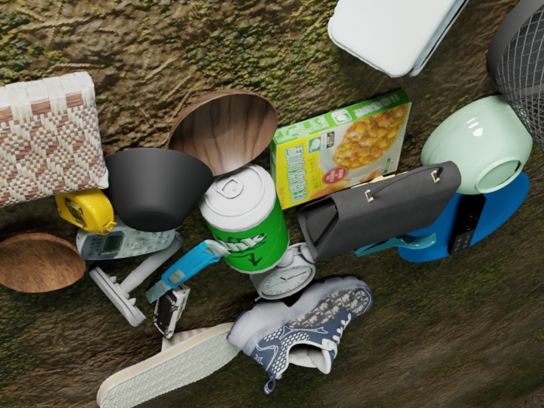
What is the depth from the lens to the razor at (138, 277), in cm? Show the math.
Edge pixels: (110, 301), (183, 241)
Physical span across the view ≈ 11.6 cm
Apparent span = √((183 - 110)² + (301 - 241)²) = 94 px
Focal length ≈ 710 px
Distance from the camera = focal length × physical span / apparent span = 710 × 11.6 / 94 = 87.6 cm
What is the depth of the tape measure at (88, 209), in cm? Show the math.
Edge pixels: (57, 211), (113, 211)
Physical span across the view ≈ 5.6 cm
Apparent span = 113 - 57 = 56 px
Distance from the camera = focal length × physical span / apparent span = 710 × 5.6 / 56 = 71.0 cm
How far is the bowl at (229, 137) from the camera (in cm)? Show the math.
Edge pixels: (262, 96), (213, 176)
Physical span across the view ≈ 9.6 cm
Apparent span = √((262 - 213)² + (176 - 96)²) = 94 px
Distance from the camera = focal length × physical span / apparent span = 710 × 9.6 / 94 = 72.5 cm
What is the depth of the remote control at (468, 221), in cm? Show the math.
Edge pixels: (473, 195), (456, 253)
Physical span across the view ≈ 9.4 cm
Apparent span = √((473 - 456)² + (253 - 195)²) = 60 px
Distance from the camera = focal length × physical span / apparent span = 710 × 9.4 / 60 = 111.2 cm
